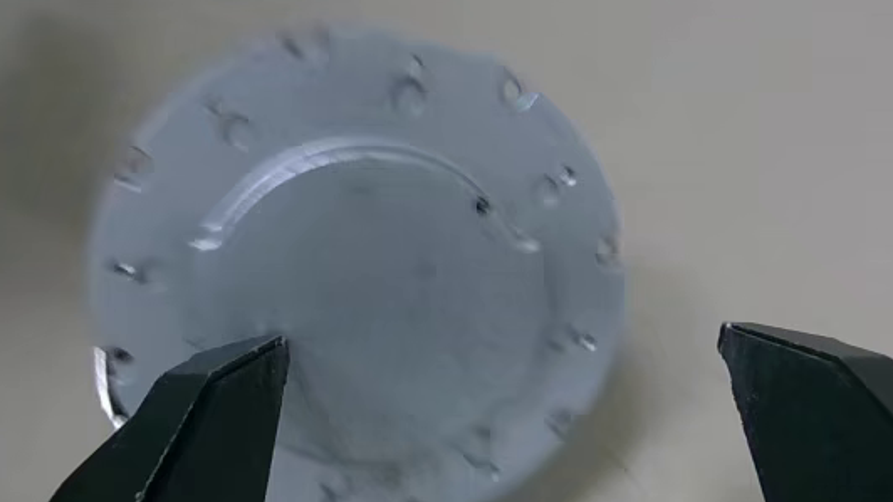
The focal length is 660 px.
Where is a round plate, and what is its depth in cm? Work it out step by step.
Location: (360, 195)
Edges: (92, 253), (622, 303)
Span in the image = √((622 - 92)² + (303 - 253)²) = 532 px
Actual span ≈ 8.9 cm
Distance from the camera = focal length · actual span / span in the image = 660 · 8.9 / 532 = 11.0 cm
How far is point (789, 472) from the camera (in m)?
0.084
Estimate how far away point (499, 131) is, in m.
0.108
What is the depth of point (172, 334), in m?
0.108
